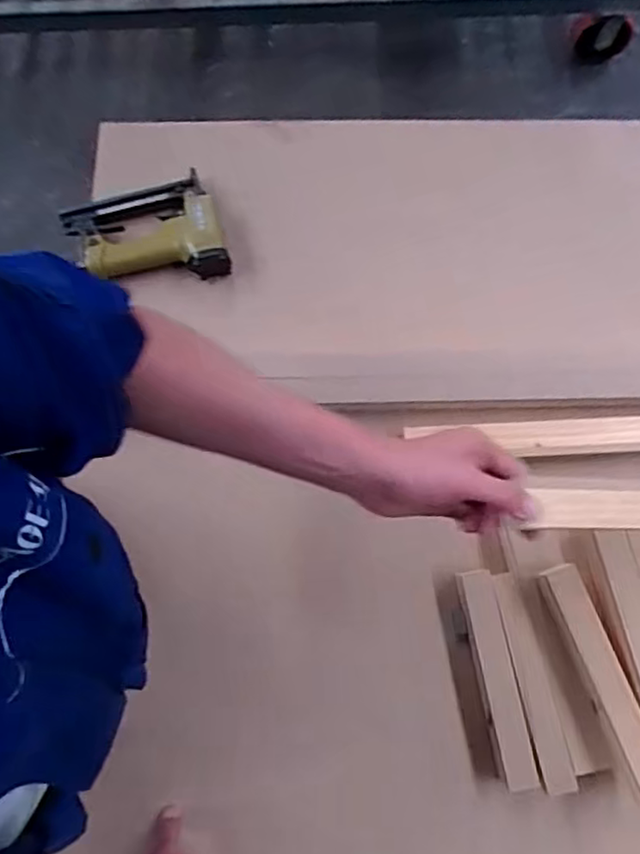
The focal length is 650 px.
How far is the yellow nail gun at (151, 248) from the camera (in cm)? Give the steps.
Edge pixels: (80, 265), (218, 218)
Actual span ≈ 17.8 cm
Span in pixels = sqrt((218 - 80)^2 + (265 - 218)^2) = 146 px
Distance from the camera = focal length * actual span / span in pixels = 650 * 17.8 / 146 = 79.2 cm
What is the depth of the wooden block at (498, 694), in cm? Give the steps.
Edge pixels: (471, 571), (523, 791)
Actual span ≈ 23.5 cm
Span in pixels = sqrt((523 - 471)^2 + (791 - 571)^2) = 226 px
Distance from the camera = focal length * actual span / span in pixels = 650 * 23.5 / 226 = 67.6 cm
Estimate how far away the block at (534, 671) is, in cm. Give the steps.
Edge pixels: (502, 574), (563, 794)
Actual span ≈ 23.2 cm
Span in pixels = sqrt((563 - 502)^2 + (794 - 574)^2) = 228 px
Distance from the camera = focal length * actual span / span in pixels = 650 * 23.2 / 228 = 66.1 cm
